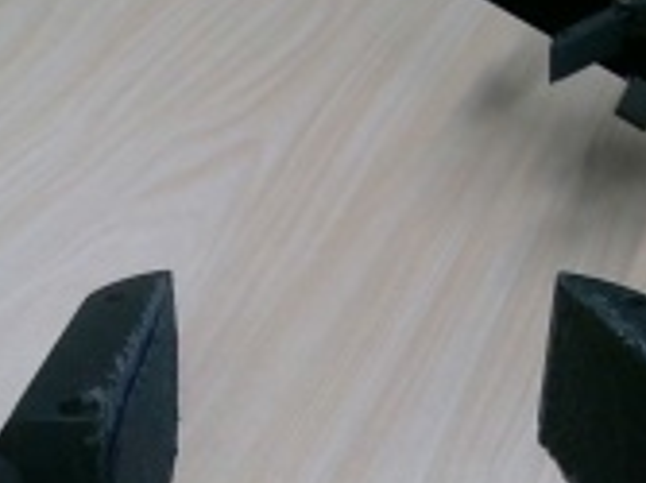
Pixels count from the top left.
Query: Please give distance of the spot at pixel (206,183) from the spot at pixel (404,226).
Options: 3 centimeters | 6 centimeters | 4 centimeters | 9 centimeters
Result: 9 centimeters
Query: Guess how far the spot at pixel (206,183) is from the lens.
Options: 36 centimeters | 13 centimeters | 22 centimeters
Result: 36 centimeters
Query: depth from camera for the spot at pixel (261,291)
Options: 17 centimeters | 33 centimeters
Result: 33 centimeters
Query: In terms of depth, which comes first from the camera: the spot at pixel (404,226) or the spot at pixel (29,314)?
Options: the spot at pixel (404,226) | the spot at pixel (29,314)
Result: the spot at pixel (29,314)
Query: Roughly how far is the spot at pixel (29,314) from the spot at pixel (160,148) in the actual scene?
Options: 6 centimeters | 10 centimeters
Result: 10 centimeters
